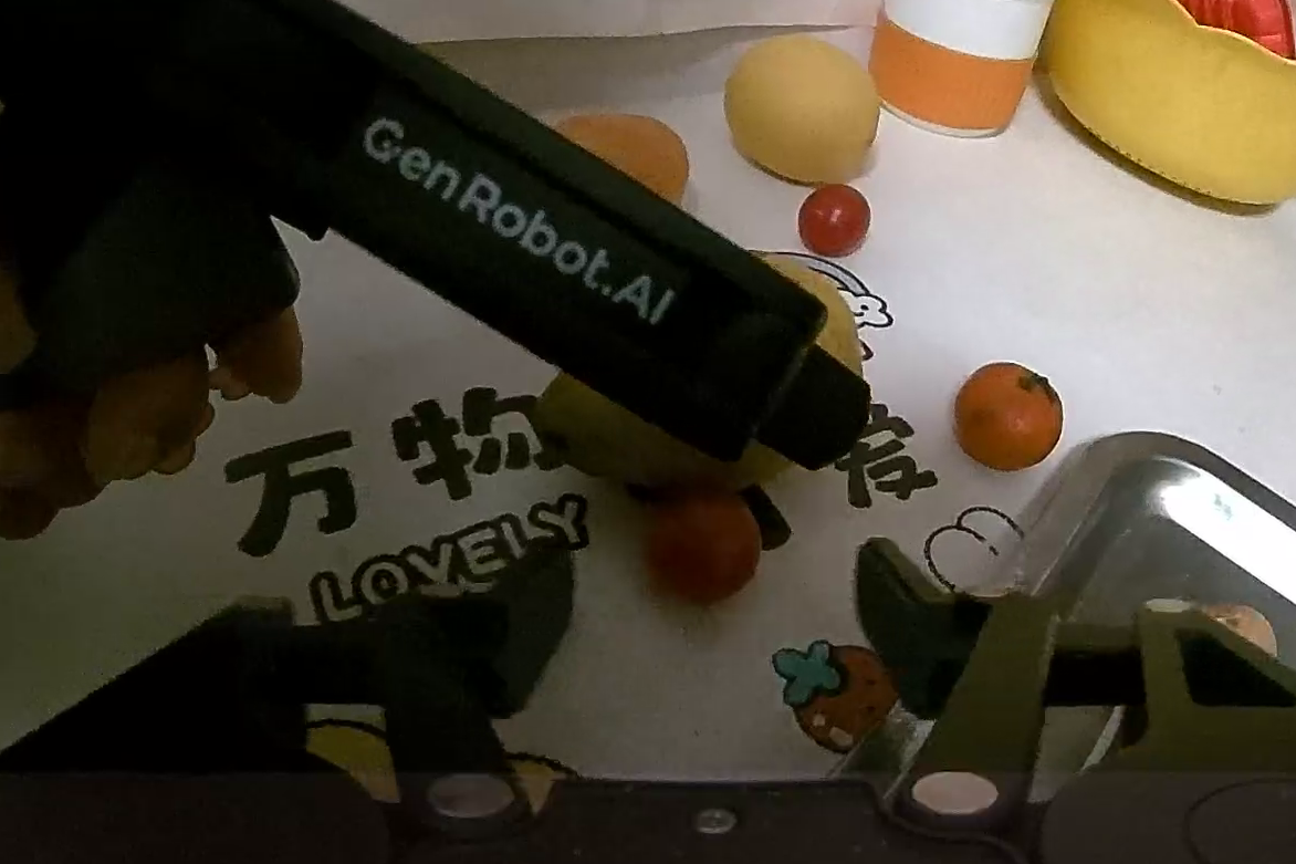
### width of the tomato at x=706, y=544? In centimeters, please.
Around 2.5 centimeters

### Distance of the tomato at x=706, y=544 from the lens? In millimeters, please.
Around 167 millimeters

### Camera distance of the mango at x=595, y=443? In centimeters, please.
Around 17.4 centimeters

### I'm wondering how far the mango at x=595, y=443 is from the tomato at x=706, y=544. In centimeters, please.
Around 3.2 centimeters

